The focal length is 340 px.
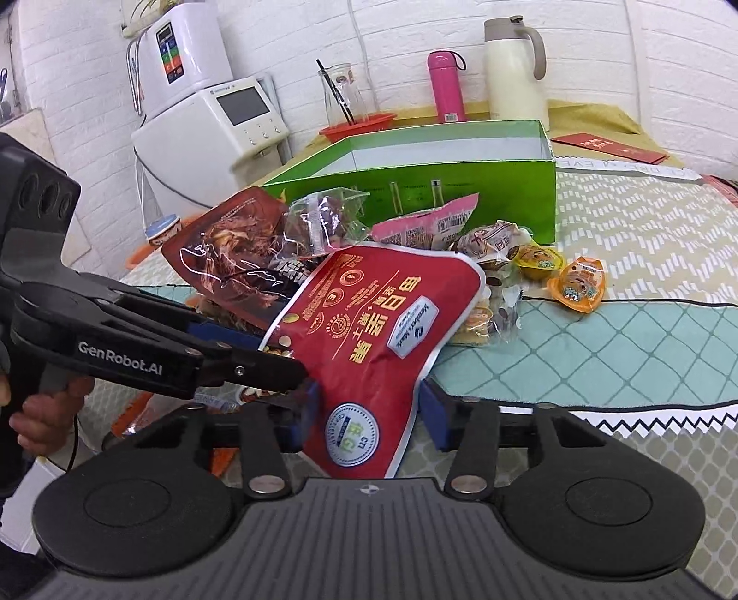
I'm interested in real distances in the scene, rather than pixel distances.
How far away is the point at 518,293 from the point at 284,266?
152 mm

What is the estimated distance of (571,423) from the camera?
75 millimetres

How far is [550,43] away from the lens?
1.749 feet

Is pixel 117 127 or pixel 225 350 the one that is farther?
pixel 117 127

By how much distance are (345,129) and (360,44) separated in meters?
0.278

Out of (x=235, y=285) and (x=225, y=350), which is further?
(x=235, y=285)

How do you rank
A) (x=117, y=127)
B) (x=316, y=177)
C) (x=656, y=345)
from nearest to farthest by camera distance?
(x=656, y=345) → (x=316, y=177) → (x=117, y=127)

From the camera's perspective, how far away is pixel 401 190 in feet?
0.896

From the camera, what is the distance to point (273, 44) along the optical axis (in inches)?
29.43

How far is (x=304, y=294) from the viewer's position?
8.06 inches

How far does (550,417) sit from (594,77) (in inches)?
33.39

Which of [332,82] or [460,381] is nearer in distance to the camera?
[460,381]

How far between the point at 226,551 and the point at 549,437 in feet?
0.230

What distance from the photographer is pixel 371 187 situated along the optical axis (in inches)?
11.09

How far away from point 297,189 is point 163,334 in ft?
0.749

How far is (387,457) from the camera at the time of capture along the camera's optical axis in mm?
127

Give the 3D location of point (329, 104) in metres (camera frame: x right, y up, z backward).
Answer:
(-0.096, 0.454, -0.703)

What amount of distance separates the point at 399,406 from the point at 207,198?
93.7 centimetres

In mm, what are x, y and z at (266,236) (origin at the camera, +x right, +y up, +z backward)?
(-78, 48, -248)

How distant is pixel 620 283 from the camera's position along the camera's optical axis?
0.633ft

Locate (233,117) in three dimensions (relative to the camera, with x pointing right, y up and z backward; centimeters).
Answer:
(-34.7, 46.3, -73.4)

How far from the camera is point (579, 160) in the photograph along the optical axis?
401 mm

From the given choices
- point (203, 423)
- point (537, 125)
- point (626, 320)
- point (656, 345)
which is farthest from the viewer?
point (537, 125)
